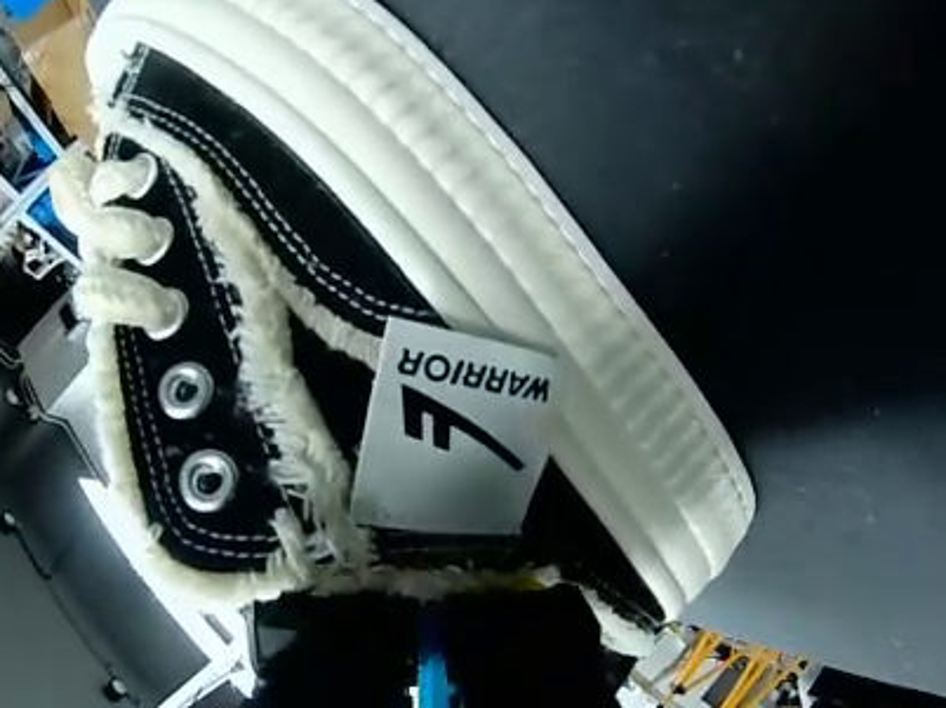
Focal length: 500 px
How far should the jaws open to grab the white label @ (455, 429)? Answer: Somewhere near 3.4 cm.
